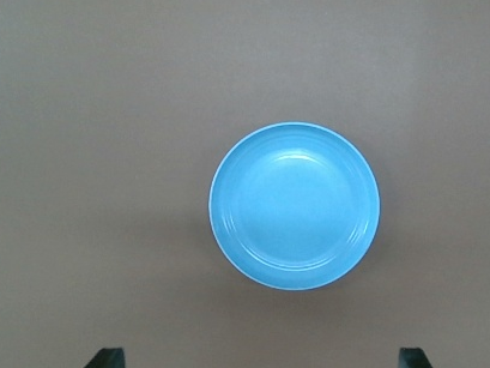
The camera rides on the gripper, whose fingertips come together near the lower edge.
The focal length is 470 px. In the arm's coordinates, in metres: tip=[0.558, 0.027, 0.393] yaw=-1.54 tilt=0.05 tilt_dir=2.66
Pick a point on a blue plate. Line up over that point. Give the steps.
Blue plate: pixel (295, 195)
Where the gripper would land: (292, 190)
Gap right in the picture ~ 0.003 m
Gap up in the picture ~ -0.006 m
Picture right, in the arm's axes = (cos(yaw), sin(yaw)) = (cos(-1.54), sin(-1.54)) = (0.031, -1.000)
Picture up, in the arm's axes = (-sin(yaw), cos(yaw)) = (1.000, 0.031)
Move = gap right * picture right + gap up * picture up = 0.003 * (0.031, -1.000) + (-0.006) * (1.000, 0.031) = (-0.006, -0.003) m
Goal = tip + move = (0.558, 0.027) + (-0.006, -0.003) = (0.552, 0.024) m
Length of the move = sqrt((-0.006)**2 + (-0.003)**2) = 0.007 m
Lined up before moving (within 0.02 m)? 0.007 < 0.02, so yes
